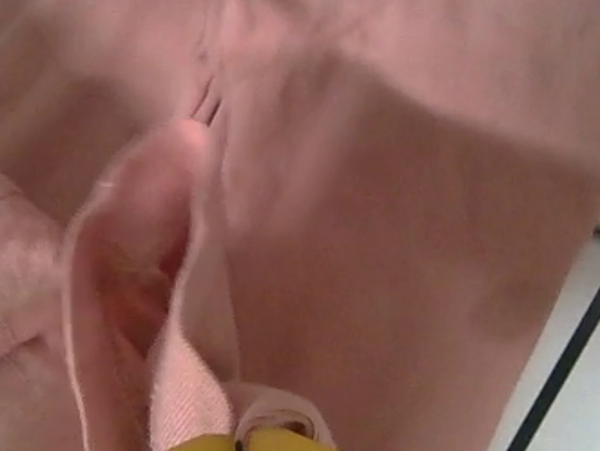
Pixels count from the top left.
closest to cam between pixel 218,444 and pixel 31,386?
Pixel 218,444.

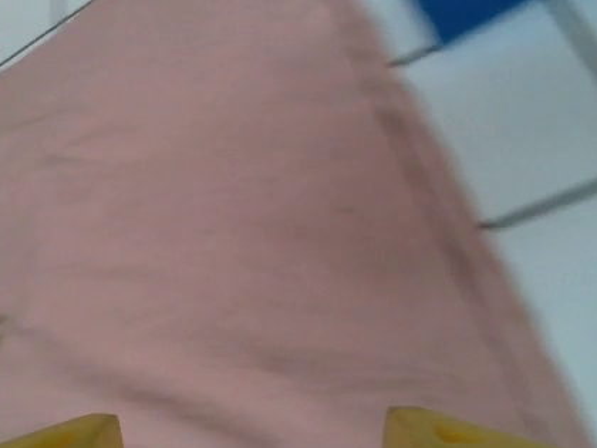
closest to cam between pixel 350,420 and pixel 90,346?
Pixel 350,420.

